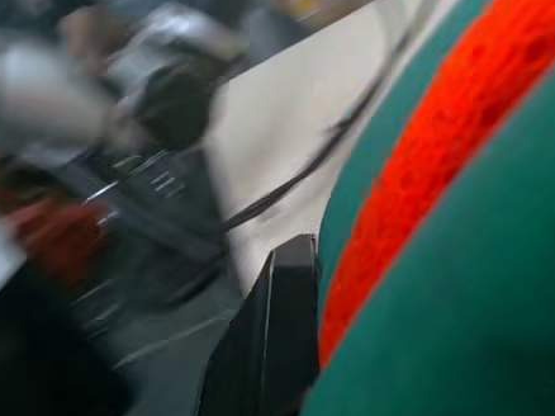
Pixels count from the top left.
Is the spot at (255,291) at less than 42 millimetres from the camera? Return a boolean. false
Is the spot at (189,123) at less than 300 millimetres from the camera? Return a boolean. false
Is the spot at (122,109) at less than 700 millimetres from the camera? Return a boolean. true
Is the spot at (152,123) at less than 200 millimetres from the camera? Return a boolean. false
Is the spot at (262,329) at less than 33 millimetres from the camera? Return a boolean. false
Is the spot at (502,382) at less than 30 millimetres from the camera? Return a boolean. false
